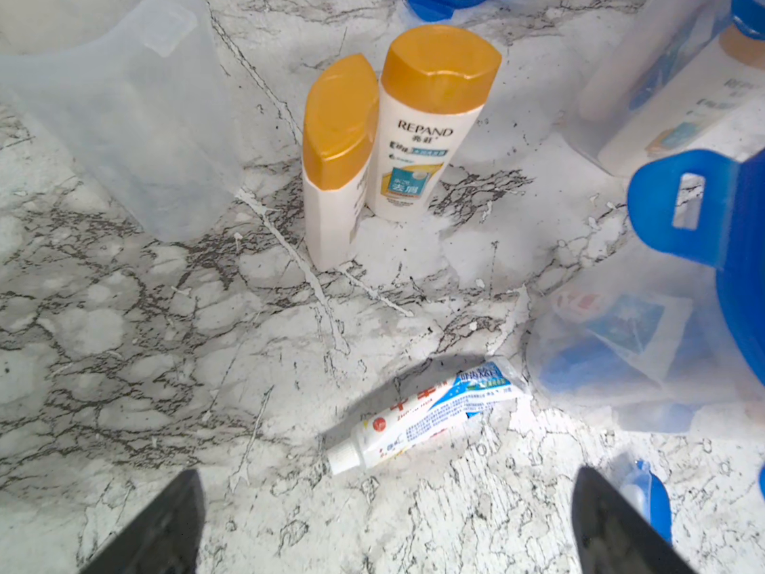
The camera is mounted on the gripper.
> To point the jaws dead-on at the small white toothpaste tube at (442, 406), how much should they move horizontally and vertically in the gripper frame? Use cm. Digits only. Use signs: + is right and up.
3.1, -8.0
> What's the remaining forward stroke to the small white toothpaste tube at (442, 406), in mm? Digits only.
97
